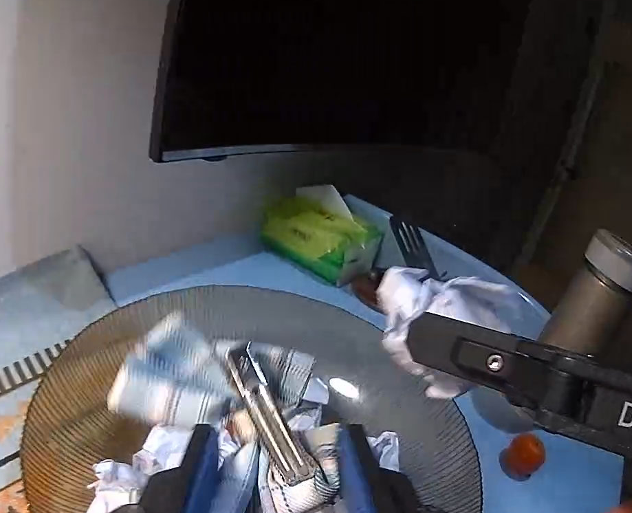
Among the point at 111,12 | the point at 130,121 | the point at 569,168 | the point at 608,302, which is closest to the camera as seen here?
the point at 111,12

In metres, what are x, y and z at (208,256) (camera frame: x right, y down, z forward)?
(-0.134, -0.001, 0.518)

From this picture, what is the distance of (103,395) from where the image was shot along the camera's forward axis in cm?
24.4

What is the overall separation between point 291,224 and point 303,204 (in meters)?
0.04

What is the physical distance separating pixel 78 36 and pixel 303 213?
1.169 feet

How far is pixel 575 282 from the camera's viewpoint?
0.35m

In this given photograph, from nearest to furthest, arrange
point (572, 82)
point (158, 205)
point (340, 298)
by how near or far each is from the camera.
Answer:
point (158, 205) < point (340, 298) < point (572, 82)

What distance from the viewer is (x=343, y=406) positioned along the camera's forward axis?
0.31 metres

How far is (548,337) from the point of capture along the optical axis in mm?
374

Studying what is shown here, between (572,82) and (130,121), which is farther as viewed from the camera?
(572,82)

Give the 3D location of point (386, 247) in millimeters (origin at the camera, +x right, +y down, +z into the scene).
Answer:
(96, -14, 575)

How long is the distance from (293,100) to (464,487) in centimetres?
34.6

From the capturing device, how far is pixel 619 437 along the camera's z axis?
3.06 inches

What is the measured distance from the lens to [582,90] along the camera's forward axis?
1.49 metres

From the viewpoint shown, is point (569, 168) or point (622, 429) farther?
point (569, 168)

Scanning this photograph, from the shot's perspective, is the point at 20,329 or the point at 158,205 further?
the point at 158,205

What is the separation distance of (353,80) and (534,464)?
0.42 metres

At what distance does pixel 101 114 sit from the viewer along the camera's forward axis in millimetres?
343

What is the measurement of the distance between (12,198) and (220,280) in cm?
25.1

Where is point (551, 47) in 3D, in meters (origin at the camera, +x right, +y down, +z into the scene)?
(0.797, -0.733, 1.142)

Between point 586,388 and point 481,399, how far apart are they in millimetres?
353

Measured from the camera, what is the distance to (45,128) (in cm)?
30.2

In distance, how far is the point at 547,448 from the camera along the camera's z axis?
1.177 ft
